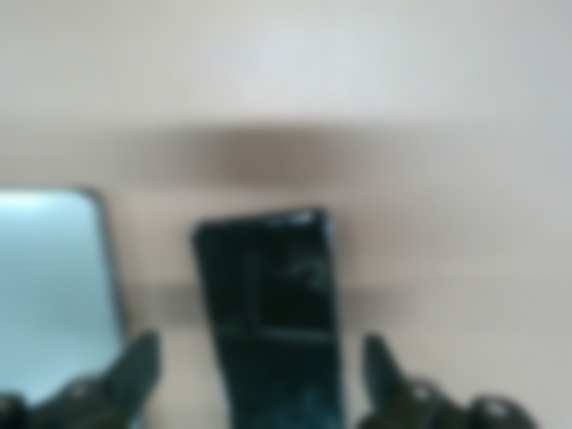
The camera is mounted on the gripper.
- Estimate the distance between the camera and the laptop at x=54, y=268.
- about 183 mm
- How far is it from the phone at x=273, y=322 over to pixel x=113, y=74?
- about 143 mm
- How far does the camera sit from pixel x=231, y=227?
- about 166 mm
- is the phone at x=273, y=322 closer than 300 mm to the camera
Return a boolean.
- true
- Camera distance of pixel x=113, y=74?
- about 159 mm
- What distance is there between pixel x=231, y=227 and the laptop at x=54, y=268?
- about 102 mm
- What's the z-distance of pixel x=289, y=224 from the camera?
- about 164 mm
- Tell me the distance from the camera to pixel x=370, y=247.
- about 178 mm
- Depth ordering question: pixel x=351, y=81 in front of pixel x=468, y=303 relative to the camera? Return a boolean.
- true
